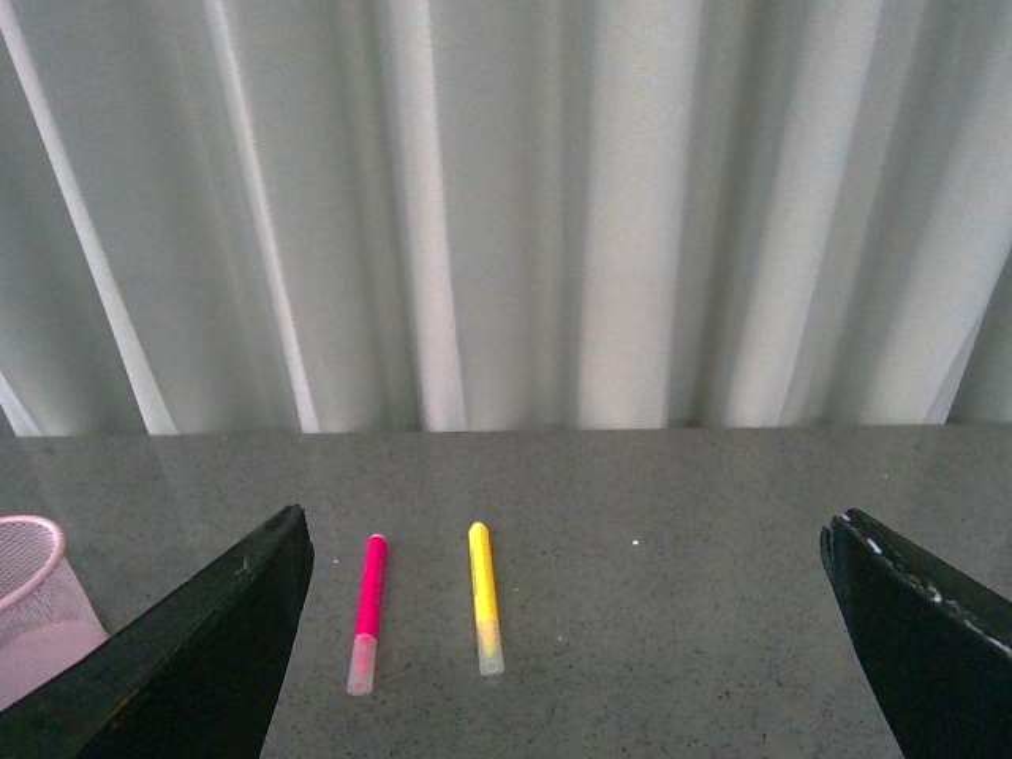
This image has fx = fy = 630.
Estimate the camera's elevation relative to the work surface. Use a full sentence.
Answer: The lens's height over the work surface is 35.8 cm.
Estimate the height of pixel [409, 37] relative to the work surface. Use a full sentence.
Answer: Relative to the work surface, the height of pixel [409, 37] is 36.1 cm.
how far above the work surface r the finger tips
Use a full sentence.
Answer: To bring its tips level with the work surface, the hand must descend 29.0 cm.
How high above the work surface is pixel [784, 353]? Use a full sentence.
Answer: Relative to the work surface, the height of pixel [784, 353] is 8.4 cm.
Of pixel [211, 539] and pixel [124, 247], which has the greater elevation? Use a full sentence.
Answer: The one that's higher is pixel [124, 247].
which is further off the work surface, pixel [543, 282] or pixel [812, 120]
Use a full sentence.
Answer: Of pixel [543, 282] and pixel [812, 120], pixel [812, 120] is higher.
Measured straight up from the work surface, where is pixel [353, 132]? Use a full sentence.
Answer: Relative to the work surface, the height of pixel [353, 132] is 29.0 cm.
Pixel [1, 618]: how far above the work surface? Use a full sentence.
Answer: Pixel [1, 618] is 9.7 cm above the work surface.
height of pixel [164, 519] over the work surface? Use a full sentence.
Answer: Relative to the work surface, the height of pixel [164, 519] is 0.0 cm.
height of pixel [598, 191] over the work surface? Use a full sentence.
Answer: Measured up from the work surface, pixel [598, 191] is at 23.9 cm.
